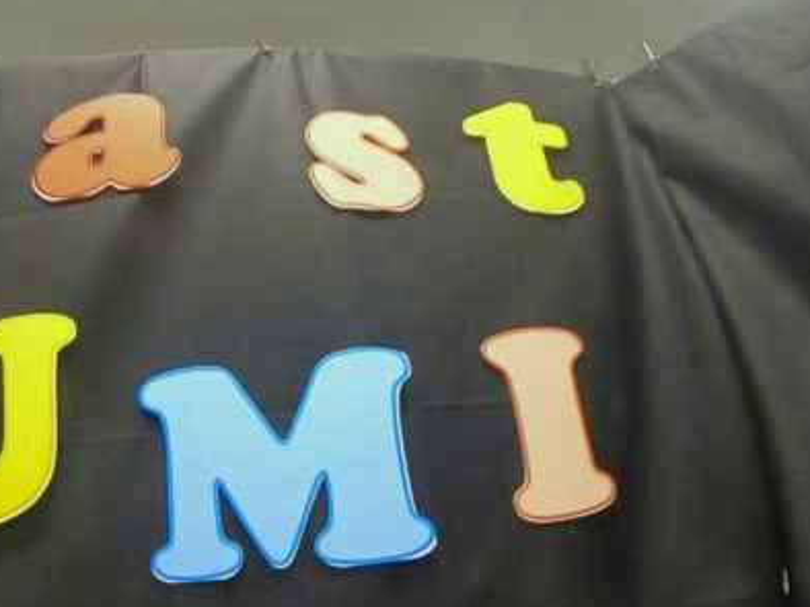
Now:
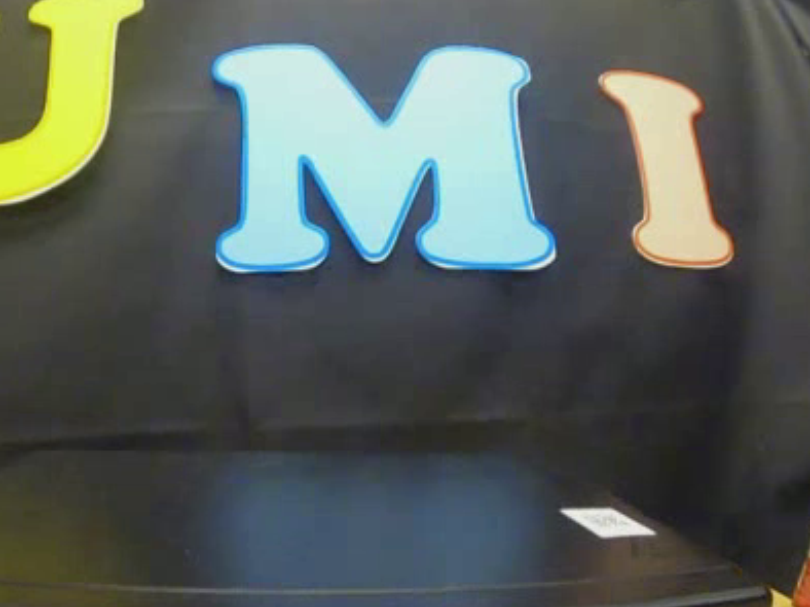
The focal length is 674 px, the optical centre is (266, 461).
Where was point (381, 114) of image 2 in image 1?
[281, 432]
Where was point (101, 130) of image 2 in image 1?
[50, 465]
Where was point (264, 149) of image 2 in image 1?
[185, 474]
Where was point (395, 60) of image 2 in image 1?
[293, 371]
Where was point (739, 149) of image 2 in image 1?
[624, 369]
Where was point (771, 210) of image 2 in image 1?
[659, 422]
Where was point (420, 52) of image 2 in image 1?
[314, 360]
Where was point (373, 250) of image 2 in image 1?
[279, 558]
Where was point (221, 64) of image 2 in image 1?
[145, 391]
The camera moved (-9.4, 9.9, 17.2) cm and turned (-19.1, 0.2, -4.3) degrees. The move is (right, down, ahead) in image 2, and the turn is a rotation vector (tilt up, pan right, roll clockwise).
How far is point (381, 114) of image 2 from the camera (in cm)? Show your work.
Same point in image 1: (281, 432)
Lens distortion: too large to triangulate
Estimated depth ~ 62.9 cm
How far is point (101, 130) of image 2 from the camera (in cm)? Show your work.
Same point in image 1: (50, 465)
Lens distortion: too large to triangulate
Estimated depth ~ 60.6 cm
